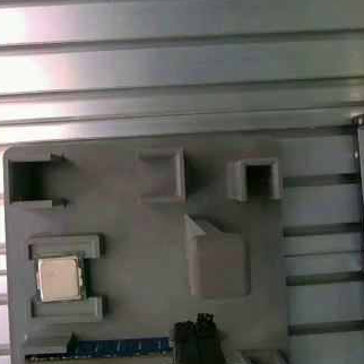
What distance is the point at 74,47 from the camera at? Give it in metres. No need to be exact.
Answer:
0.36 metres
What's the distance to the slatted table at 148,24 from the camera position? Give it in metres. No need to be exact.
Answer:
0.36 metres
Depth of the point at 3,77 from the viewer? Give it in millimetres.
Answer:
353 millimetres
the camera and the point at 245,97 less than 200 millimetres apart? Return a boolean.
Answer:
false
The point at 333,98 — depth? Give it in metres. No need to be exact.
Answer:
0.37 metres
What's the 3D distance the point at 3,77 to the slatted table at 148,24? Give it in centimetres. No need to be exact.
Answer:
13 centimetres
